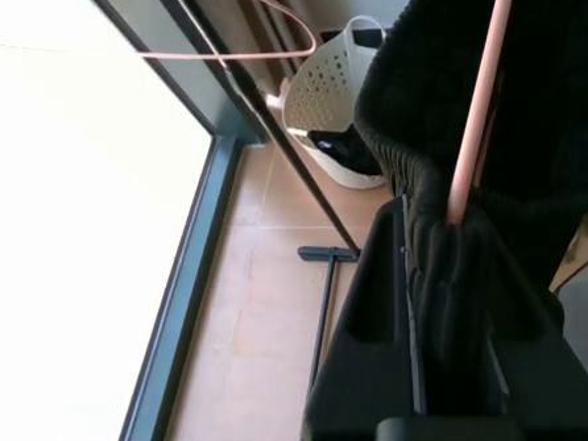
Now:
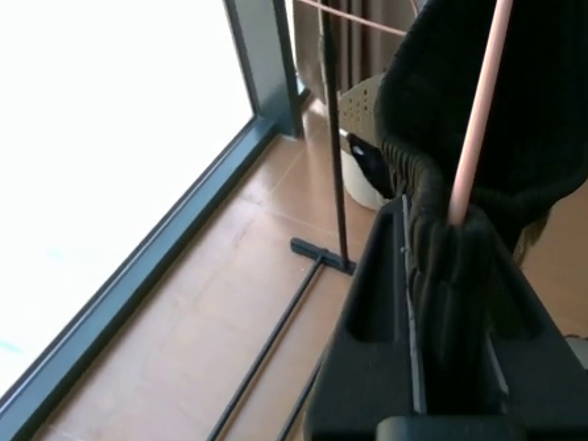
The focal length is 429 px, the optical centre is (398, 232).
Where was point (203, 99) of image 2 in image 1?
[156, 145]
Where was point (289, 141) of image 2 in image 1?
[257, 149]
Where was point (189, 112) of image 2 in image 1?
[147, 165]
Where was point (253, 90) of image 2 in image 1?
[200, 114]
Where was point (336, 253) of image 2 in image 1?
[345, 247]
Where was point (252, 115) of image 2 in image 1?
[211, 137]
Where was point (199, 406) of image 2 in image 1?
[277, 436]
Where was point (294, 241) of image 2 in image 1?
[302, 250]
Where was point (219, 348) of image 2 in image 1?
[273, 377]
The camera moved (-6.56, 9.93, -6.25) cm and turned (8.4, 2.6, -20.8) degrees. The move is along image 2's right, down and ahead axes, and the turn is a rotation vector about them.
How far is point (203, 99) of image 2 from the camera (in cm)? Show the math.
Match in image 1: (156, 145)
Lens distortion: small
Without the rotation = (156, 145) rotated by (-8.4, -2.6, 20.8) degrees = (174, 124)
Parallax in x = 174 - 203 = -29 px
Pixels from centre = 174 - 398 = -224 px
Depth = (focal length · move right - pixels from centre · move ahead) / parallax = (429 · (-6.56) - (-224) · (-6.25)) / (-29) = (-2814.24 - 1400) / (-29) = -4214.24 / (-29) = 145.3 cm
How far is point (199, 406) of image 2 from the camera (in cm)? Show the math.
Match in image 1: (277, 436)
Lens distortion: small
Without the rotation = (277, 436) rotated by (-8.4, -2.6, 20.8) degrees = (162, 455)
Parallax in y = 455 - 406 = 49 px
Pixels from centre = 455 - 232 = 223 px
Depth = (focal length · move down - pixels from centre · move ahead) / parallax = (429 · 9.93 - 223 · (-6.25)) / 49 = (4259.97 - (-1393.75)) / 49 = 5653.72 / 49 = 115.4 cm
